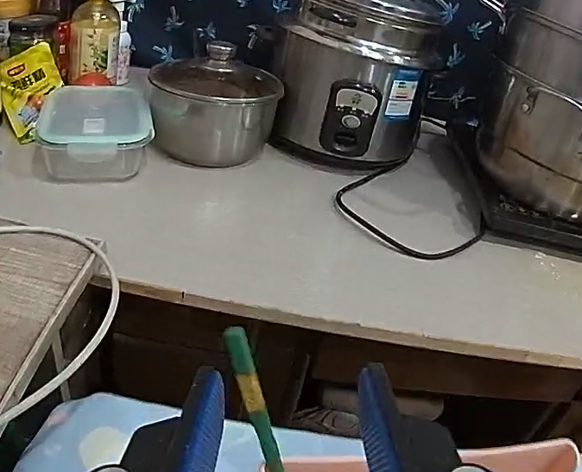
The scene depth at the point at 337,421 is 1021 mm.
In camera coordinates, the point at 139,248 has a depth of 538 mm.
The distance between the lens and the point at 75,223 is 549 mm.
Looking at the point at 197,336 and the point at 43,258, what sits nearer the lens is the point at 43,258.
In camera coordinates, the point at 5,257 has a depth of 441 mm.
The image puts the point at 529,109 at a depth of 634 mm.
